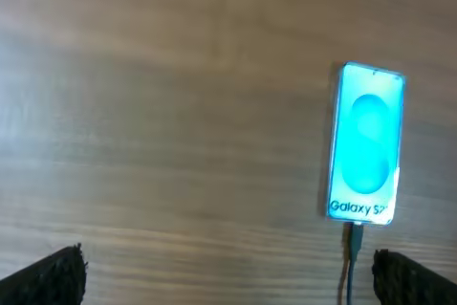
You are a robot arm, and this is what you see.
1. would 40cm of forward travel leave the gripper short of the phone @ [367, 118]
No.
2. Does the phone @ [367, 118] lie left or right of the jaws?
Right.
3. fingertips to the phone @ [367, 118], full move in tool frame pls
Right 12.4cm / down 2.3cm / forward 20.6cm.
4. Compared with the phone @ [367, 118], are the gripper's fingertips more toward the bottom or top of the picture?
Bottom.
